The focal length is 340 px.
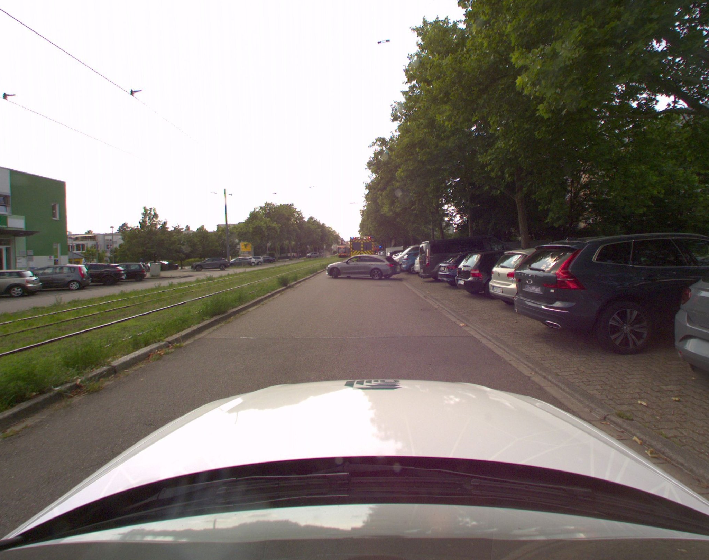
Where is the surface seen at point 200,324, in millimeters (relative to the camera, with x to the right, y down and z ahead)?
(-3096, 877, 7026)

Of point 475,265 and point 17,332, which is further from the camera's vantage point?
point 475,265

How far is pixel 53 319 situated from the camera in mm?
8867

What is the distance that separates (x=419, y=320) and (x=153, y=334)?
510 cm

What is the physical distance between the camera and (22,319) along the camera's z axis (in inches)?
354

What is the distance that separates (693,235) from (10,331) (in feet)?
42.4

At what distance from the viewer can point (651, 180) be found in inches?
680

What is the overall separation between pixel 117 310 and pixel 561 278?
11118 mm

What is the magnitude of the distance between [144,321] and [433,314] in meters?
6.98

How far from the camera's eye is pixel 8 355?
579 centimetres

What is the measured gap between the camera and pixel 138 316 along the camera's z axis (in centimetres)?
884

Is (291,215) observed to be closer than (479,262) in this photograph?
No

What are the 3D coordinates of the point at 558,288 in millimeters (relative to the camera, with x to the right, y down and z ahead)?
(2972, 116, 4785)

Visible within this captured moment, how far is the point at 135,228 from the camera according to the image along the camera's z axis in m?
40.8

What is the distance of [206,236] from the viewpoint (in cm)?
5563

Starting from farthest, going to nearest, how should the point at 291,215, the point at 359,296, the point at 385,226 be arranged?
the point at 291,215 → the point at 385,226 → the point at 359,296

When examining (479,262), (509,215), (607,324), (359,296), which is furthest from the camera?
(509,215)

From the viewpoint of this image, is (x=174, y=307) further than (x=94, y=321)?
Yes

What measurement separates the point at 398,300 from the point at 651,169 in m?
17.0

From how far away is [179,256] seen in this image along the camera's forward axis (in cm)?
4521

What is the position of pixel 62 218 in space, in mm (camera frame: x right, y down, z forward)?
(-28474, -6014, 33578)

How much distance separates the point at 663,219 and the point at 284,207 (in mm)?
65001

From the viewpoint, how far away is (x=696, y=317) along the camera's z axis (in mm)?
3112
